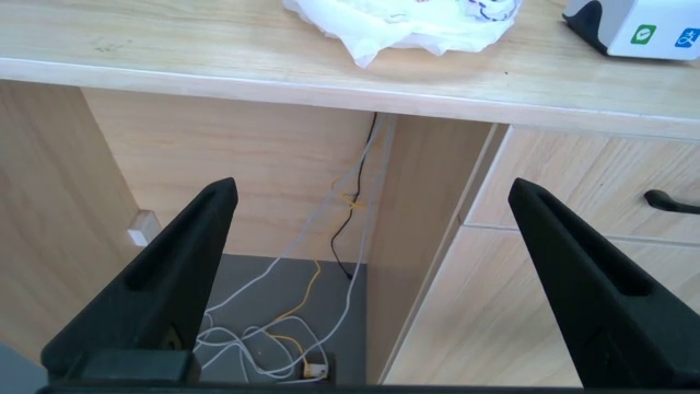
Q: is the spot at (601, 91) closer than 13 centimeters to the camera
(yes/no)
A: no
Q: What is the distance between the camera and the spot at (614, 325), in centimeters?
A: 8.2 centimeters
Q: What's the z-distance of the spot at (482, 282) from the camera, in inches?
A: 17.9 inches
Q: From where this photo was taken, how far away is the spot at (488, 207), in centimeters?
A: 35.2 centimeters
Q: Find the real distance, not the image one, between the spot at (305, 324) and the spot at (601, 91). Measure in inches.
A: 39.8 inches
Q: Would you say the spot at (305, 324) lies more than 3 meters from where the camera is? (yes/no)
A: no
